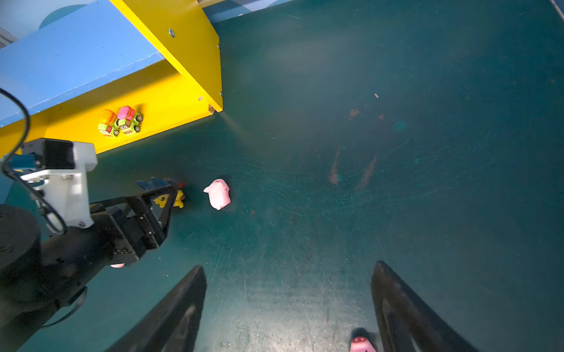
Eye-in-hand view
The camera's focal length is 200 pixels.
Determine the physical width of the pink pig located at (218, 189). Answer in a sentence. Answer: The pink pig located at (218, 189) is approximately 0.035 m in width.
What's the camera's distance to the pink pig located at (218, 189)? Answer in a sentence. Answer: Relative to the camera, the pink pig located at (218, 189) sits at a depth of 0.315 m.
